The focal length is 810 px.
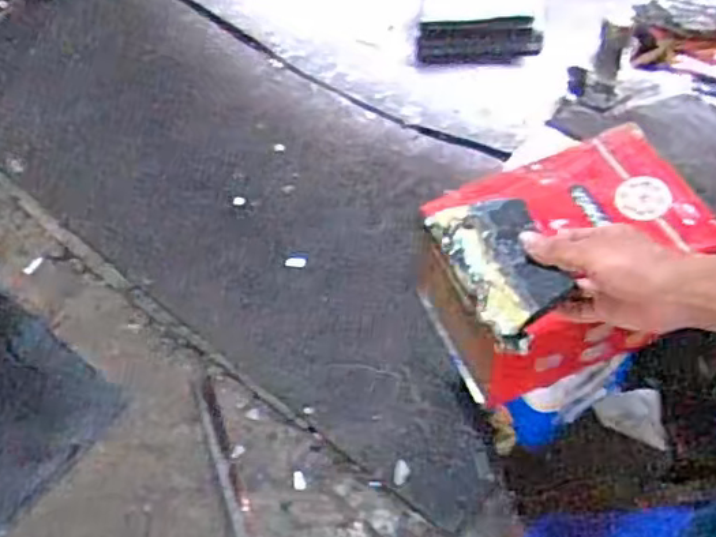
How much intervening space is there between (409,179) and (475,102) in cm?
23.1

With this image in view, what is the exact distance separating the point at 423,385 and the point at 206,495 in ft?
1.412

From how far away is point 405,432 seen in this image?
1415 millimetres

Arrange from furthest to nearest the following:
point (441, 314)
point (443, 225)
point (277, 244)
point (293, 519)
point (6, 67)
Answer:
1. point (6, 67)
2. point (277, 244)
3. point (293, 519)
4. point (441, 314)
5. point (443, 225)

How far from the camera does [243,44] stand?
1958 mm

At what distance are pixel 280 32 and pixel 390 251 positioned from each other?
675mm

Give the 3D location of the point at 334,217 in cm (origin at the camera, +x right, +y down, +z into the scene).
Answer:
(-4.9, -10.8, 170.8)

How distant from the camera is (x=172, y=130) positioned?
1863mm

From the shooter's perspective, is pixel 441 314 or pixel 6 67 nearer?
pixel 441 314

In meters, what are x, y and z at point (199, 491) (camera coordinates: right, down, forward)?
(-0.281, 0.395, 1.447)

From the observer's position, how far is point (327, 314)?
62.72 inches

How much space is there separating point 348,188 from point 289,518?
0.704 metres

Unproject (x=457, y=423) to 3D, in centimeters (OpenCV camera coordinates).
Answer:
(16.9, 26.2, 138.5)

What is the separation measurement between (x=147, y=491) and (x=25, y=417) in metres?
0.297

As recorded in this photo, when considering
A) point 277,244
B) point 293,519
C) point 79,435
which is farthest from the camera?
point 277,244

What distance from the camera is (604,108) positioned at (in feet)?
4.701

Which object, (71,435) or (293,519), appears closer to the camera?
(293,519)

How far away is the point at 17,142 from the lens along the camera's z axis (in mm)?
1843

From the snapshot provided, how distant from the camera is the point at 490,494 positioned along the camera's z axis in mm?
1352

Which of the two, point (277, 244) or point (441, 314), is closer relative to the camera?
point (441, 314)

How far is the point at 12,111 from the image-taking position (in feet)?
6.121

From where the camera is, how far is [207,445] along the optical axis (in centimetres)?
149.0

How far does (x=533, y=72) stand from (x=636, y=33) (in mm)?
259
